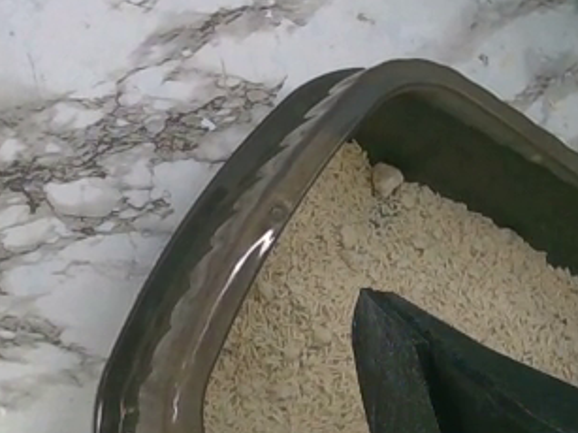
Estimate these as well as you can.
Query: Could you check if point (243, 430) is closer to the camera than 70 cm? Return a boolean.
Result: true
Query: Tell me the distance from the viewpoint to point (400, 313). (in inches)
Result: about 5.0 in
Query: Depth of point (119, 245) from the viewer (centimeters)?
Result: about 38.5 cm
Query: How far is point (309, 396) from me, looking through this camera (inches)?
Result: about 14.9 in
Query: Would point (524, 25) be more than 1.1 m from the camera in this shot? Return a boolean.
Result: false
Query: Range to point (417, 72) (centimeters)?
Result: about 33.2 cm
